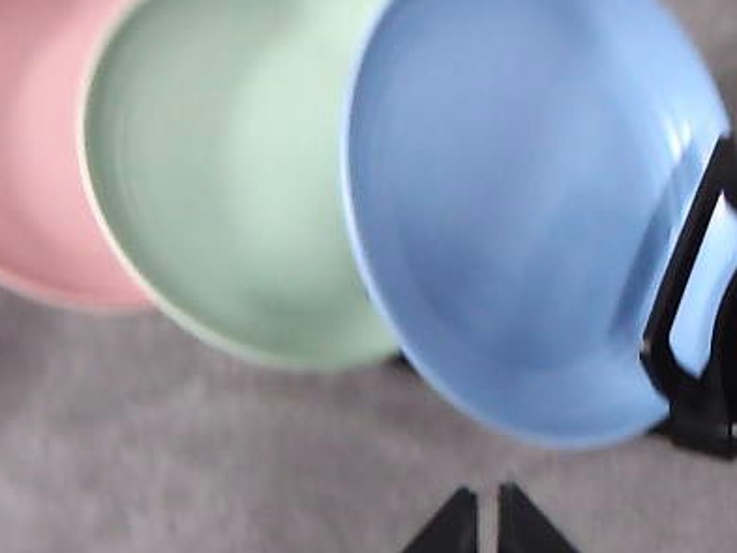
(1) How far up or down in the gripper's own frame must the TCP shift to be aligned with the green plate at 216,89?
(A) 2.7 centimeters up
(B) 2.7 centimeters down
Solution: A
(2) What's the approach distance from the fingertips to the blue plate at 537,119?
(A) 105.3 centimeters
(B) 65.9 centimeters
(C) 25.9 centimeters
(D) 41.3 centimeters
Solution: C
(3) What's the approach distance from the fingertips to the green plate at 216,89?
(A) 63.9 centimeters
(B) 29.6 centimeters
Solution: B
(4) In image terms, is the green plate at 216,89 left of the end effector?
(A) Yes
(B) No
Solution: A
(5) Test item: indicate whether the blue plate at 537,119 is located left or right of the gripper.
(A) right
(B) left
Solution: A
